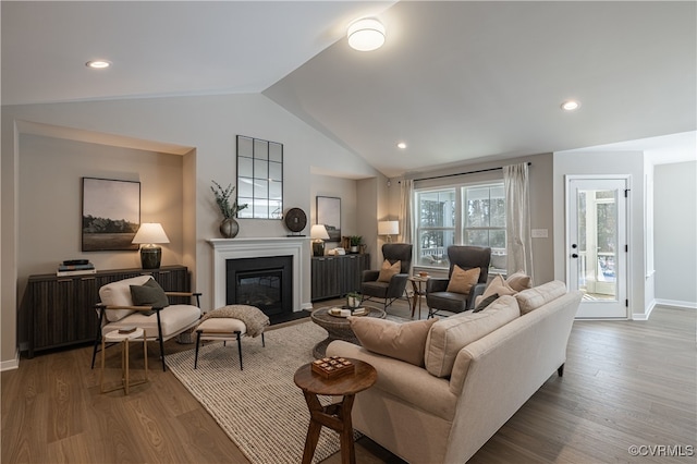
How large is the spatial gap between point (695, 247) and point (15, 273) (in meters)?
9.37

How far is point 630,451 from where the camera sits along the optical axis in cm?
197

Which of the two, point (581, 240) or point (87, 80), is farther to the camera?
point (581, 240)

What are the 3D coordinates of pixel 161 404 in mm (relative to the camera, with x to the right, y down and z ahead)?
(-1427, 1319, 2490)

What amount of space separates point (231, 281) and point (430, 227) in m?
3.94

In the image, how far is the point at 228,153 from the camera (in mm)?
4660

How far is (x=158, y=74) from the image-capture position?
9.87 feet

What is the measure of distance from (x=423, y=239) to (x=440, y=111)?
2.90 meters

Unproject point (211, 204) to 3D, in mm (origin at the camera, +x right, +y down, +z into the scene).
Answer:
(-1893, -385, 4512)

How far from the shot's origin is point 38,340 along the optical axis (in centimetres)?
338

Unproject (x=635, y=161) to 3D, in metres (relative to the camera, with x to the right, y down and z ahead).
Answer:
(4.15, -1.01, 4.71)

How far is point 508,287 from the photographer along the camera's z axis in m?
3.04

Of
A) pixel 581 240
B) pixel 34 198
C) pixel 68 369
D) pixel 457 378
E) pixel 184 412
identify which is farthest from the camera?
pixel 581 240

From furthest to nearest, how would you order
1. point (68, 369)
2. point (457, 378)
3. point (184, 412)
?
1. point (68, 369)
2. point (184, 412)
3. point (457, 378)

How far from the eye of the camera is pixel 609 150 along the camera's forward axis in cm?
480

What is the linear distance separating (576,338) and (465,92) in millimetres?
3321

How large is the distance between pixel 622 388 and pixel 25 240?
613cm

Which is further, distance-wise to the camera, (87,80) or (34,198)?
(34,198)

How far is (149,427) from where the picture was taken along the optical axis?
7.20 feet

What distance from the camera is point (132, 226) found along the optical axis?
432 cm

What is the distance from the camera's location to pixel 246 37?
2.64 meters

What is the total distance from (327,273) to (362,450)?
411 centimetres
